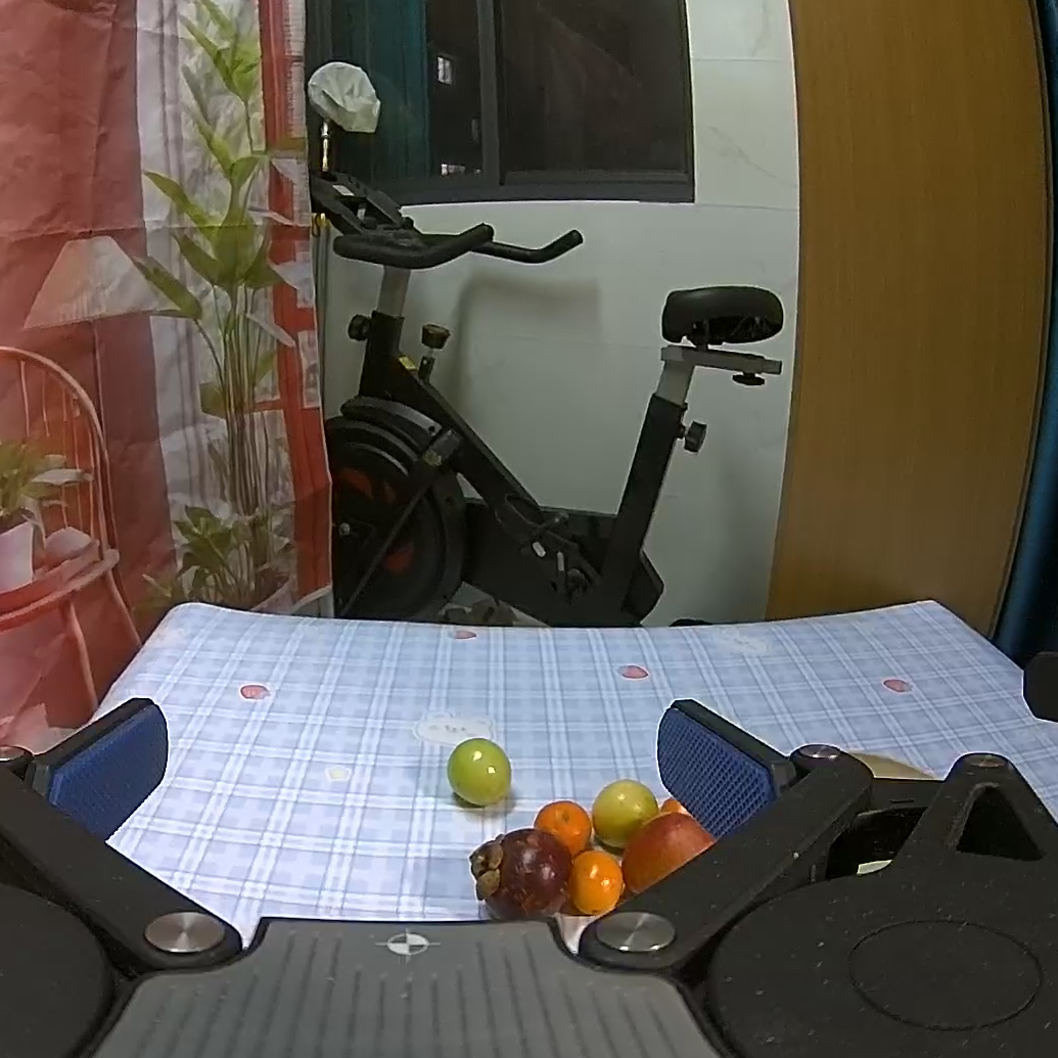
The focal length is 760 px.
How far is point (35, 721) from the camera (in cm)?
97.2
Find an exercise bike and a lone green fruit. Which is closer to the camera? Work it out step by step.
Exercise bike: at (498, 476), depth ≈ 136.5 cm
Lone green fruit: at (478, 770), depth ≈ 48.5 cm
Comparison: 48.5 < 136.5
Closer: lone green fruit
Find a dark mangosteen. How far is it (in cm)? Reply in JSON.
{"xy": [525, 870], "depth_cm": 36.5}
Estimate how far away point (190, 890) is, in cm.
42.2
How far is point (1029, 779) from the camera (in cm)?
42.9
